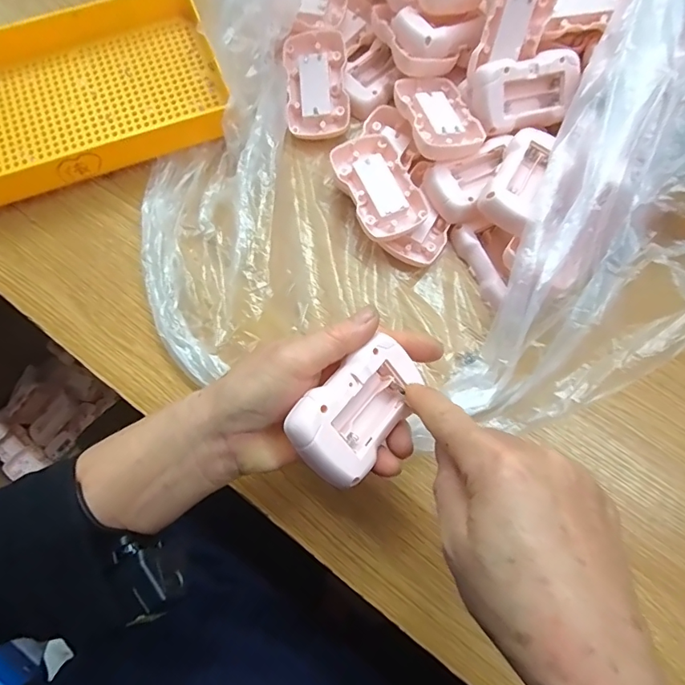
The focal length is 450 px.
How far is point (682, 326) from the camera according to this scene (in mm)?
277

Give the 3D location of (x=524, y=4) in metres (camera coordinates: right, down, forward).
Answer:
(0.140, -0.260, 0.346)

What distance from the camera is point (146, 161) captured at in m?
0.388

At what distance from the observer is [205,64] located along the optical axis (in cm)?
41.4

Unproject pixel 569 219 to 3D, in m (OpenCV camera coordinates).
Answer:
(0.157, -0.085, 0.311)

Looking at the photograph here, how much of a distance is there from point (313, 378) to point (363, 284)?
0.449ft

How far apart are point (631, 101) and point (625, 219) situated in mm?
94

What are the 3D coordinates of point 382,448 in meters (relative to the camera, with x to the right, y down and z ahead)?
(0.023, 0.060, 0.255)

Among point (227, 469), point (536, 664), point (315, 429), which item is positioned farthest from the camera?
point (227, 469)

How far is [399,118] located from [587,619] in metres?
0.381

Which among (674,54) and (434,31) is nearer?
(674,54)

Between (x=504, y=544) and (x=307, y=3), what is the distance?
17.90 inches

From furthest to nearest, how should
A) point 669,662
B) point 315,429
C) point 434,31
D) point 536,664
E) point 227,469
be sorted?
1. point 434,31
2. point 669,662
3. point 227,469
4. point 315,429
5. point 536,664

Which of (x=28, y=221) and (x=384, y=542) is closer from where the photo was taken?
(x=384, y=542)

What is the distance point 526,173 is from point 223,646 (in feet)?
1.422

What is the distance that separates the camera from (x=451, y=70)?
0.391m

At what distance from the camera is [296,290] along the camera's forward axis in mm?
336

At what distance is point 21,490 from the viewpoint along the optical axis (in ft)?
0.836

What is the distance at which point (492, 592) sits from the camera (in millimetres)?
167

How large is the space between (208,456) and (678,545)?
33.8cm

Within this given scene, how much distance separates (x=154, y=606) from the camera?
23.3 centimetres

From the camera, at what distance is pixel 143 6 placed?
41.0 cm

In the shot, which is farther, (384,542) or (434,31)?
(434,31)
